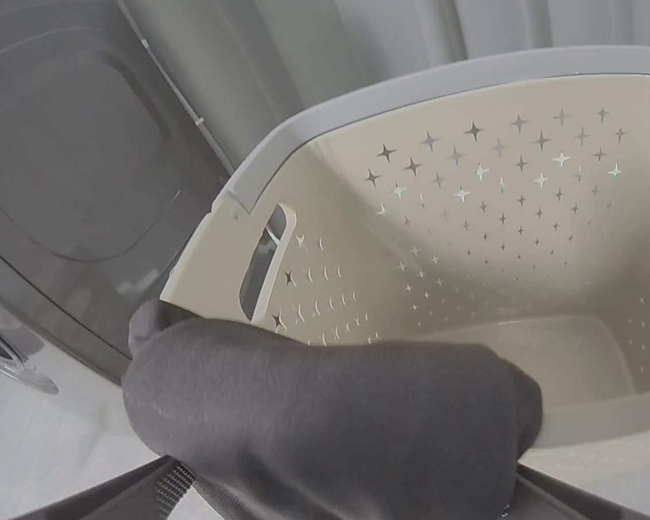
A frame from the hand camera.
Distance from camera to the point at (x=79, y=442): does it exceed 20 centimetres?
Yep.
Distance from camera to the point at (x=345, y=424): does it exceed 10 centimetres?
Nope.
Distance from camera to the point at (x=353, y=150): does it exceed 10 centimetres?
Yep.
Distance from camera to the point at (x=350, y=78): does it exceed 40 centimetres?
Yep.
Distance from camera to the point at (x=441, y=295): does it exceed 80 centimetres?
Nope.
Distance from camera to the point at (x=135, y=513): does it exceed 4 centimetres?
Yep.
